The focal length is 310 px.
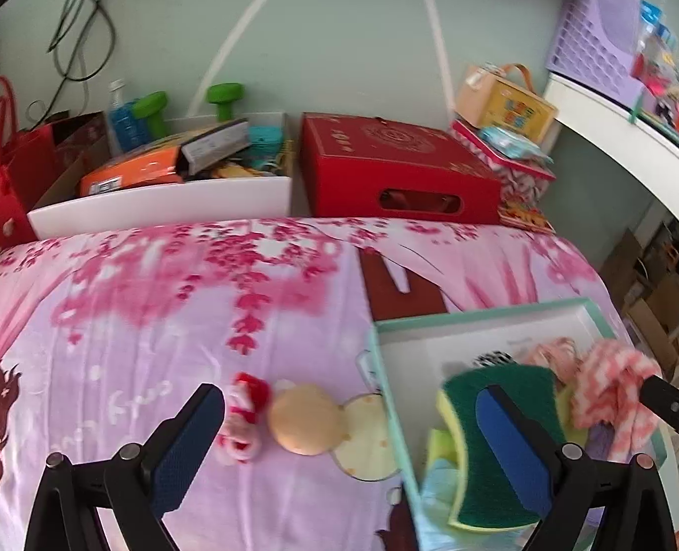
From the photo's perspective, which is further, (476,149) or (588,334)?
(476,149)

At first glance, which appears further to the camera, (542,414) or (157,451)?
(542,414)

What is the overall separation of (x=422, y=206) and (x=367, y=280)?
0.23 m

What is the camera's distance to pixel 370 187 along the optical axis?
0.43 metres

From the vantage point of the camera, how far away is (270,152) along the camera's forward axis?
50.0cm

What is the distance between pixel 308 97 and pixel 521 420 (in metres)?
0.64

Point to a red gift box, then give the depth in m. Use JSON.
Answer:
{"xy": [393, 168], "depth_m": 0.425}

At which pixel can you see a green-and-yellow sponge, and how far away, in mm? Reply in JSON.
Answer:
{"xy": [488, 474], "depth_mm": 111}

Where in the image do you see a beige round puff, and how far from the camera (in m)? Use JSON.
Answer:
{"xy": [304, 426], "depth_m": 0.177}

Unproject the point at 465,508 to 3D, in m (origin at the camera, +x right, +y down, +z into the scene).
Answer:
(0.057, 0.105, 0.100)

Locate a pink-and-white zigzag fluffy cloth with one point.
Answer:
(607, 385)

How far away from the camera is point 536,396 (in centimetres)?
14.0

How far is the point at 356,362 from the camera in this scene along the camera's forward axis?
23.5cm

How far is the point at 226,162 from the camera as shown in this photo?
417 mm

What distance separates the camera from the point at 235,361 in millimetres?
218

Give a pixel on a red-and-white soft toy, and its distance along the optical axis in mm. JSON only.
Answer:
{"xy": [245, 421], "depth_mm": 168}

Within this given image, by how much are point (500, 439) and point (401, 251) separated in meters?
0.27

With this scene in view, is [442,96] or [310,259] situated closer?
[310,259]

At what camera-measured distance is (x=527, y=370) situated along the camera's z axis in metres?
0.15

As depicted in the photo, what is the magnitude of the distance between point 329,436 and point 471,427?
0.300 ft

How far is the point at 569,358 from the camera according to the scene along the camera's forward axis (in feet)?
0.66

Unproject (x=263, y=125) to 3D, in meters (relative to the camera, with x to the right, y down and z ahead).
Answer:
(-0.154, -0.304, 0.551)
